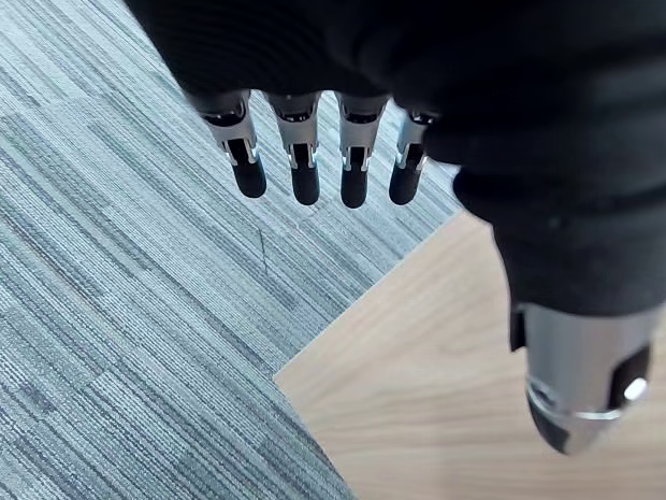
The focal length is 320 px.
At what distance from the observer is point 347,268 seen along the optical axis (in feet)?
2.421

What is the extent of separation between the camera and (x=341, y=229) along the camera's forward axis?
799 mm

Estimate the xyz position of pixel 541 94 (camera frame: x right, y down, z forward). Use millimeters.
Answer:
(24, -18, 38)

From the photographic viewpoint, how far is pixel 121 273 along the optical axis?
523 millimetres

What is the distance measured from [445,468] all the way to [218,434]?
31.5 cm

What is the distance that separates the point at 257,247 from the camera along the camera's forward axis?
2.171 feet

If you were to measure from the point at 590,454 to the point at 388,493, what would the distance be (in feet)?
0.850

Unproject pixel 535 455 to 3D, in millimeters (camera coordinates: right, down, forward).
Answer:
(141, 143, 219)

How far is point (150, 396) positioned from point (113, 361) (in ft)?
0.226

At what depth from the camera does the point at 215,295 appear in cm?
56.9

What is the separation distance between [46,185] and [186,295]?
0.932ft

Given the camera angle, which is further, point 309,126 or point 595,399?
point 309,126

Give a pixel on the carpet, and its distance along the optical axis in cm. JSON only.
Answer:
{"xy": [111, 317], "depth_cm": 48.0}

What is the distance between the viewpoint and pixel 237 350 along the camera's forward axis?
1.748ft

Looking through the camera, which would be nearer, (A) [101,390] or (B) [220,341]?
(A) [101,390]

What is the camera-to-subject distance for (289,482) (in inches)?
18.04

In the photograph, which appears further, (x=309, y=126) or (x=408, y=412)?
(x=408, y=412)

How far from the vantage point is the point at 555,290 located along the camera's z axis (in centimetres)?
5.1
